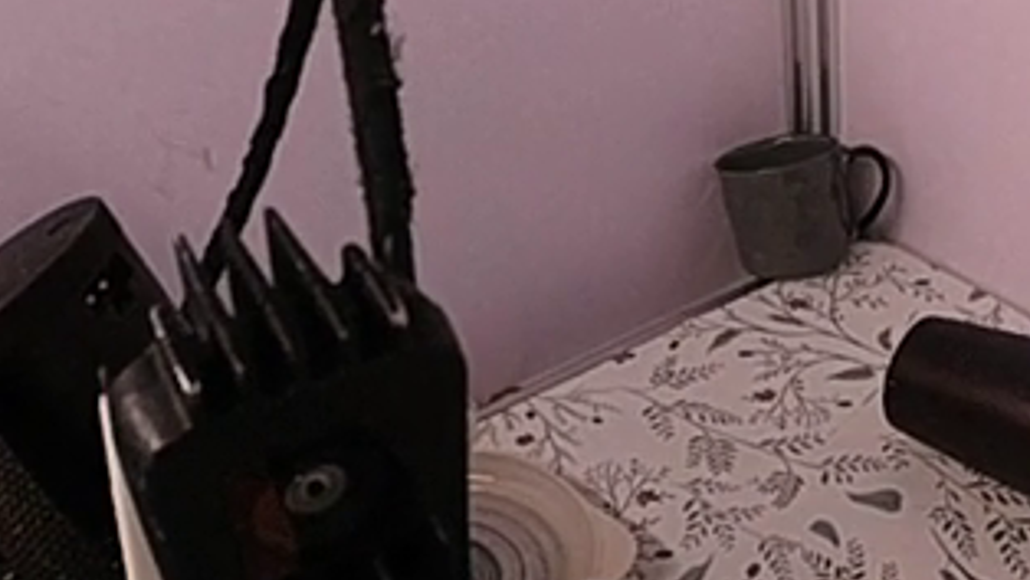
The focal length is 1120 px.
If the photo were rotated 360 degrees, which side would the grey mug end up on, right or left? right
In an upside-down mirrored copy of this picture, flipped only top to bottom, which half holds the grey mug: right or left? right
